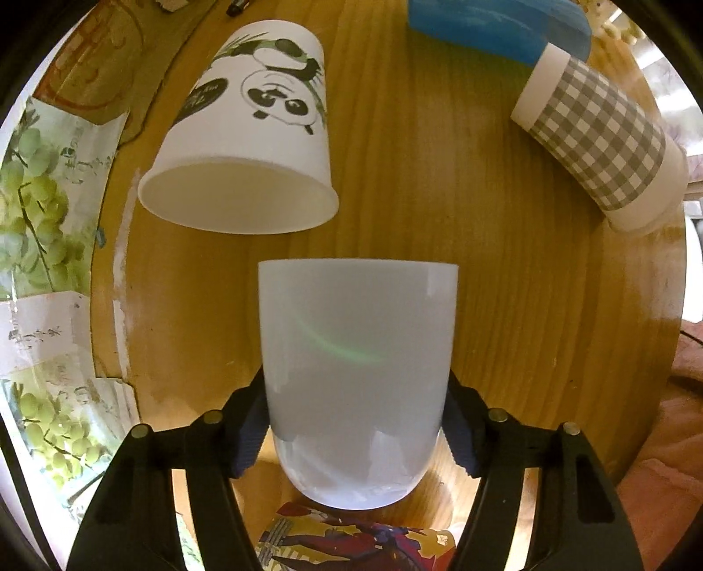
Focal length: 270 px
estimated depth of the bench at [505, 286] = 4 in
far object the surface at [154, 278] vs the white cup at [357, 378] = the surface at [154, 278]
measured distance the bench at [505, 286] to the white cup at [357, 378] = 3 in
the surface at [380, 421] z distance from camera = 3 in
the panda cup at [255, 132] or the surface at [507, 200] farther away = the surface at [507, 200]
the surface at [391, 83]/the surface at [521, 103] farther from lens = the surface at [391, 83]
